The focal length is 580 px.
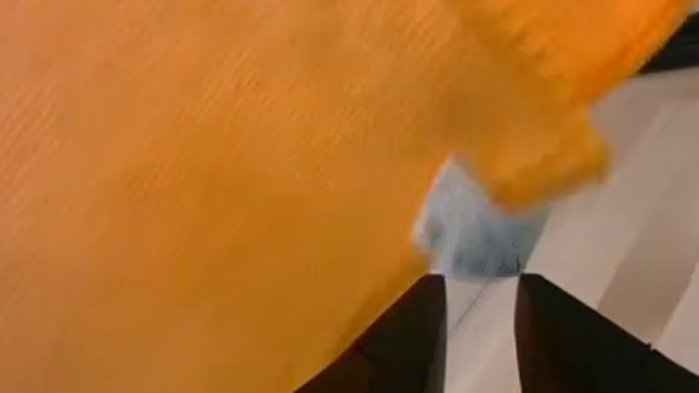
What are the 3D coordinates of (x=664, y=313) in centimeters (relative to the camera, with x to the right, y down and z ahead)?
(17.8, 6.7, 30.3)

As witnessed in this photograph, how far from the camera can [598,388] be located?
62 millimetres

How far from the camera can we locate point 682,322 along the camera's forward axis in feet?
0.955

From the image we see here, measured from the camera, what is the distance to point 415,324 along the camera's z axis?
8.0 cm

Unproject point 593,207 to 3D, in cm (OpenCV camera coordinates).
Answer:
(18.4, 0.8, 41.4)

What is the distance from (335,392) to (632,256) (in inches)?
13.45

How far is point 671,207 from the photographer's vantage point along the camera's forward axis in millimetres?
365

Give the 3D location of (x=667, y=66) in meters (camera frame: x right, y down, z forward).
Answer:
(0.301, -0.124, 0.510)

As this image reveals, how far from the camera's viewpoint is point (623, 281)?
1.113 feet

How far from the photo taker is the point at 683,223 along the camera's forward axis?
34.8 cm

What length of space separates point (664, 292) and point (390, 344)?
302 mm

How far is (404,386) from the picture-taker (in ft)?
0.207

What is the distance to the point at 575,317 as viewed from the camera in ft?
0.262

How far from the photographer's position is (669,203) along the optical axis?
14.54 inches
